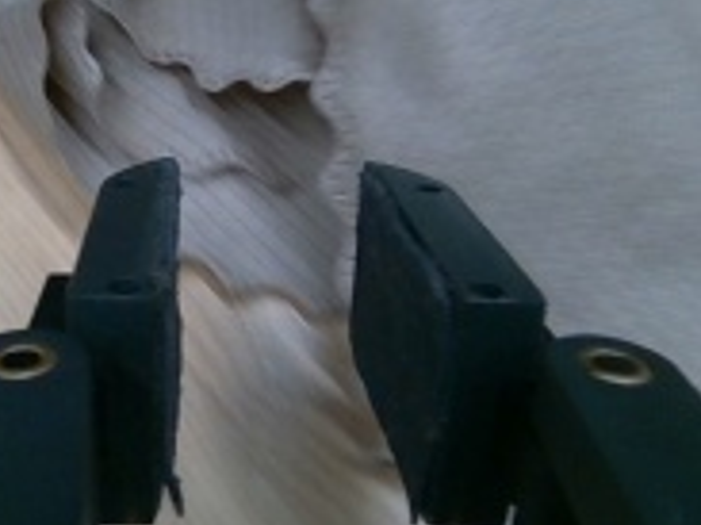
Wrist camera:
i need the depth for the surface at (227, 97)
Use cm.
12.9
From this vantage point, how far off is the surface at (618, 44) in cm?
10.7
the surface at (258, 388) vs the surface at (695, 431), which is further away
surface at (258, 388)
